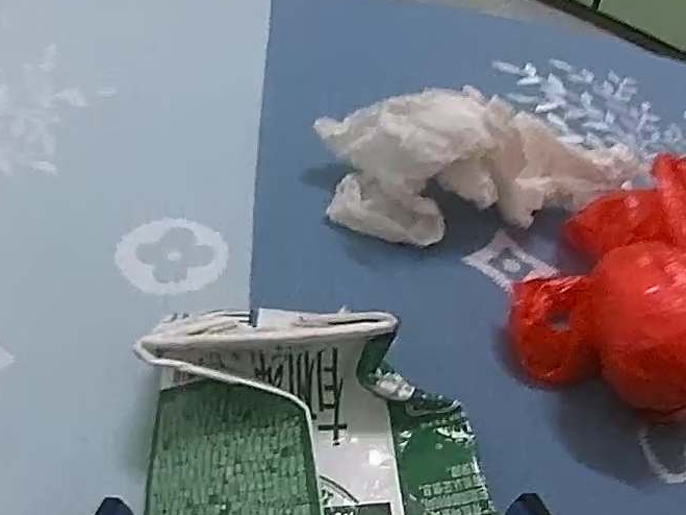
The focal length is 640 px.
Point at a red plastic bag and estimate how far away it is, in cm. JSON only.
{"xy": [548, 347], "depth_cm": 16.0}
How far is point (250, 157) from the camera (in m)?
0.219
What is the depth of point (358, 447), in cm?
12.3
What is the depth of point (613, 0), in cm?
179.6
